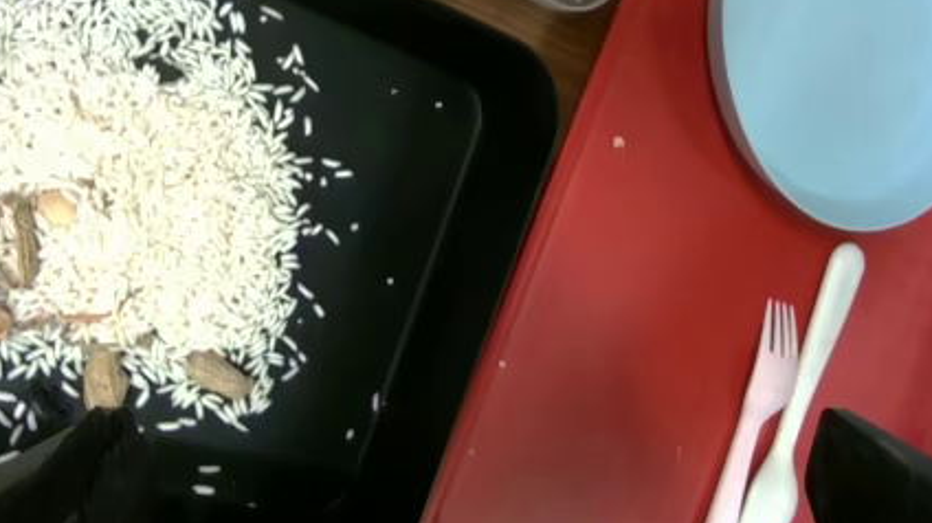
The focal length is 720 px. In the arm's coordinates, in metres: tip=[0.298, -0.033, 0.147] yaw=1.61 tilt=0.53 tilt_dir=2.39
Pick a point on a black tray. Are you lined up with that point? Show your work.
Black tray: at (308, 519)
Going straight down, the gripper lands at: (300, 253)
Gap right in the image ≈ 0.001 m
Gap up in the image ≈ -0.094 m
Image right, in the arm's axes = (cos(yaw), sin(yaw)) = (cos(1.61), sin(1.61)) = (-0.039, 0.999)
Image up, in the arm's axes = (-sin(yaw), cos(yaw)) = (-0.999, -0.039)
Move = gap right × image right + gap up × image up = 0.001 × (-0.039, 0.999) + (-0.094) × (-0.999, -0.039) = (0.094, 0.005) m
Target = tip + move = (0.298, -0.033) + (0.094, 0.005) = (0.392, -0.028) m
Length of the move = √(0.094² + 0.005²) = 0.094 m
Lined up (within 0.02 m)? 0.094 ≥ 0.02, so no
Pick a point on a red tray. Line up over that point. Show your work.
Red tray: at (581, 469)
Going straight down, the gripper lands at: (300, 253)
Gap right in the image ≈ 0.113 m
Gap up in the image ≈ -0.099 m
Image right, in the arm's axes = (cos(yaw), sin(yaw)) = (cos(1.61), sin(1.61)) = (-0.039, 0.999)
Image up, in the arm's axes = (-sin(yaw), cos(yaw)) = (-0.999, -0.039)
Move = gap right × image right + gap up × image up = 0.113 × (-0.039, 0.999) + (-0.099) × (-0.999, -0.039) = (0.094, 0.117) m
Target = tip + move = (0.298, -0.033) + (0.094, 0.117) = (0.392, 0.084) m
Length of the move = √(0.094² + 0.117²) = 0.150 m
Lined up to begin with (within 0.02 m)? 0.150 ≥ 0.02, so no
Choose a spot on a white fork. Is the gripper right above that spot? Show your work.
White fork: at (777, 363)
Going straight down, the gripper lands at: (300, 253)
Gap right in the image ≈ 0.214 m
Gap up in the image ≈ -0.064 m
Image right, in the arm's axes = (cos(yaw), sin(yaw)) = (cos(1.61), sin(1.61)) = (-0.039, 0.999)
Image up, in the arm's axes = (-sin(yaw), cos(yaw)) = (-0.999, -0.039)
Move = gap right × image right + gap up × image up = 0.214 × (-0.039, 0.999) + (-0.064) × (-0.999, -0.039) = (0.056, 0.216) m
Target = tip + move = (0.298, -0.033) + (0.056, 0.216) = (0.354, 0.183) m
Length of the move = √(0.056² + 0.216²) = 0.223 m
Lined up (within 0.02 m)? 0.223 ≥ 0.02, so no
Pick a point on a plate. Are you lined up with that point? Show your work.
Plate: at (864, 23)
Going straight down, the gripper lands at: (300, 253)
Gap right in the image ≈ 0.257 m
Gap up in the image ≈ 0.092 m
Image right, in the arm's axes = (cos(yaw), sin(yaw)) = (cos(1.61), sin(1.61)) = (-0.039, 0.999)
Image up, in the arm's axes = (-sin(yaw), cos(yaw)) = (-0.999, -0.039)
Move = gap right × image right + gap up × image up = 0.257 × (-0.039, 0.999) + 0.092 × (-0.999, -0.039) = (-0.102, 0.253) m
Target = tip + move = (0.298, -0.033) + (-0.102, 0.253) = (0.196, 0.220) m
Length of the move = √((-0.102)² + 0.253²) = 0.273 m
Lined up (within 0.02 m)? 0.273 ≥ 0.02, so no
